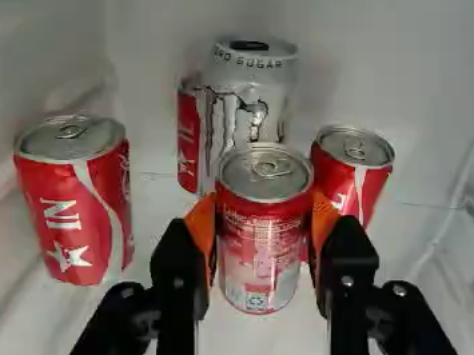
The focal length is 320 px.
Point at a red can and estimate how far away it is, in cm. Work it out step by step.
Pixel: (351, 159)
Opposite edges: (312, 155), (383, 185)
Span in the image = sqrt((383 - 312)^2 + (185 - 155)^2) = 77 px
Physical span ≈ 5.1 cm
Distance from the camera = focal length * physical span / span in the image = 320 * 5.1 / 77 = 21.2 cm
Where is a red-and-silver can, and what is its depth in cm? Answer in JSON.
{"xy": [70, 159], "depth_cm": 16.5}
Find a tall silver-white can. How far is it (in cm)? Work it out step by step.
Pixel: (249, 78)
Opposite edges: (203, 114), (287, 119)
Span in the image = sqrt((287 - 203)^2 + (119 - 114)^2) = 84 px
Physical span ≈ 5.4 cm
Distance from the camera = focal length * physical span / span in the image = 320 * 5.4 / 84 = 20.6 cm
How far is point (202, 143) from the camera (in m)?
0.23
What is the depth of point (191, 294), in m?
0.12
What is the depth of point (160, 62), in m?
0.29
